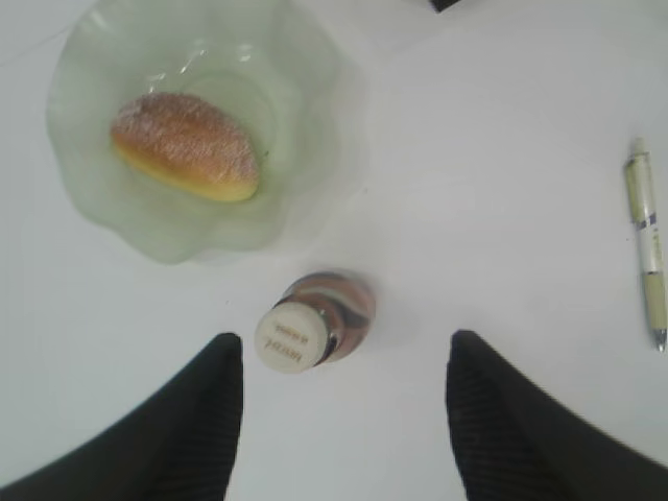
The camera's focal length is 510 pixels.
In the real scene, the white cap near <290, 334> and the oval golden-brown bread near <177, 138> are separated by 18.4 cm, point to point.
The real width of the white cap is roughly 3.2 cm.
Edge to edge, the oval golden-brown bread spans 6.3 cm.
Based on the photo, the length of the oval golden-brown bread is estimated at 10.7 cm.
